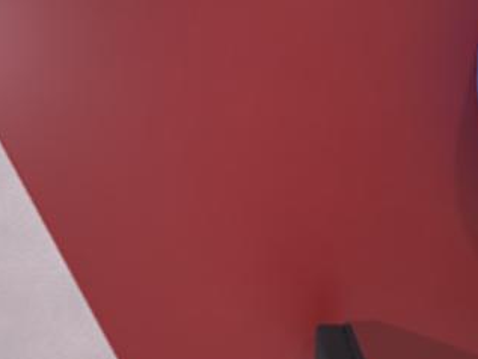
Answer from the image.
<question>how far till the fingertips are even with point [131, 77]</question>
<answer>Estimated 0.6 cm.</answer>
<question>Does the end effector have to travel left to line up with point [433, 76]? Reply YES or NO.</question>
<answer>YES</answer>
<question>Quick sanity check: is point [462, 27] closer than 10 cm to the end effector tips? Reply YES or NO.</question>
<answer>YES</answer>
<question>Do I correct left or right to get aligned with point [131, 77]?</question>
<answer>Left, I think.</answer>
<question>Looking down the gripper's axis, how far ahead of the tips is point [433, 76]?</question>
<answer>0.9 cm along the approach axis.</answer>
